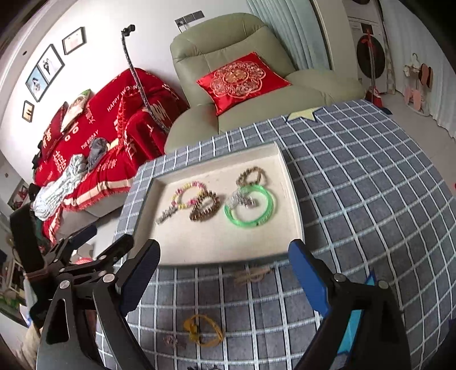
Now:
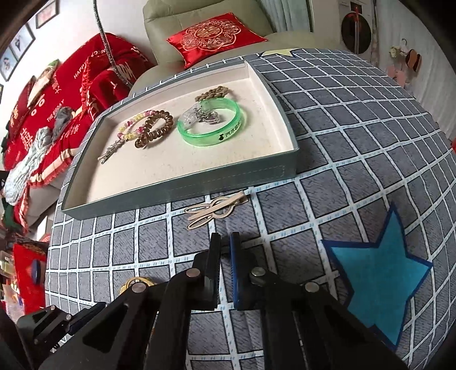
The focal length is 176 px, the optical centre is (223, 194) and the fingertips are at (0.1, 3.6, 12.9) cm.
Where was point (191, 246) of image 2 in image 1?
[236, 297]
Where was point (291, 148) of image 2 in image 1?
[302, 239]
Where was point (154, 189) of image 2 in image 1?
[213, 264]
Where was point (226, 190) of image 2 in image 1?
[259, 263]
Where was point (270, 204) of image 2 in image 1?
[285, 275]
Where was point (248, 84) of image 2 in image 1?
[277, 165]
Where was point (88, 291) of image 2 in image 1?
[151, 321]
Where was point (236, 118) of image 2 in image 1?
[268, 209]
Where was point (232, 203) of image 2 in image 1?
[263, 273]
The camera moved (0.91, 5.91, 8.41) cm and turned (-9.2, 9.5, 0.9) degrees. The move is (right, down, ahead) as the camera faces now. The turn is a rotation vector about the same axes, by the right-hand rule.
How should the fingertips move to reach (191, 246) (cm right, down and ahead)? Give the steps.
Same point in image 1: (236, 297)
Lens distortion: too large to triangulate
Estimated depth ≈ 13.6 cm
Right of the camera ≈ -2.5 cm
Down from the camera ≈ 4.2 cm
From the fingertips = (right, down, depth) − fingertips = (-2.5, 4.2, 13.6) − (0.1, 3.6, 12.9) = (-2.6, 0.6, 0.7) cm
Between the fingers? maybe
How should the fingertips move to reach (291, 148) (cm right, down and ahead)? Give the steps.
Same point in image 1: (302, 239)
Lens distortion: too large to triangulate
Estimated depth ≈ 12.2 cm
Right of the camera ≈ 5.2 cm
Down from the camera ≈ -3.4 cm
From the fingertips = (right, down, depth) − fingertips = (5.2, -3.4, 12.2) − (0.1, 3.6, 12.9) = (5.1, -7.0, -0.7) cm
Between the fingers? no
